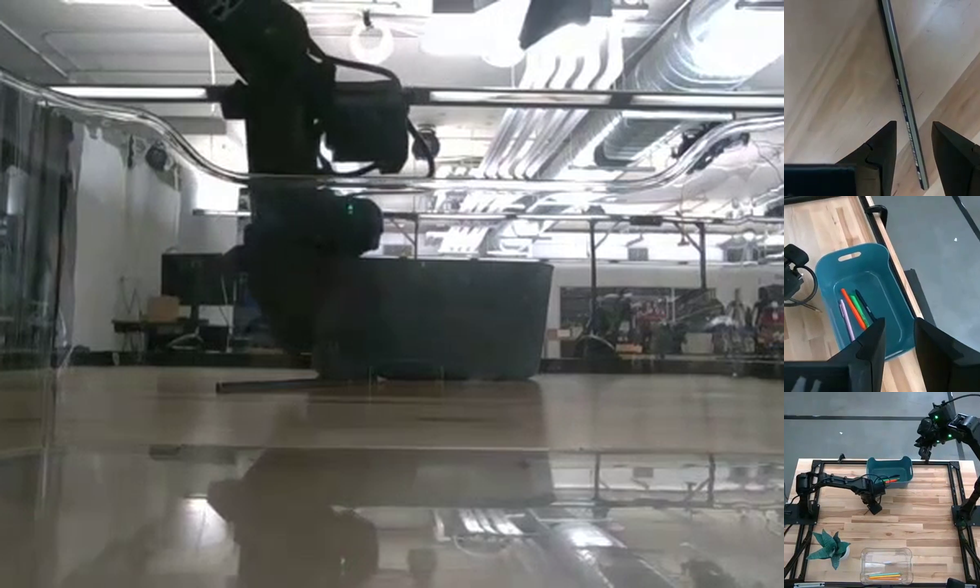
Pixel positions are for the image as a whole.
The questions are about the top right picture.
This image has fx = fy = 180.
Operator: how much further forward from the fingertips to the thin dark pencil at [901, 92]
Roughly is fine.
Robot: The thin dark pencil at [901, 92]: 3 cm.
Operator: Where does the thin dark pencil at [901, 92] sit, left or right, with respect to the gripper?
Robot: Looks like left.
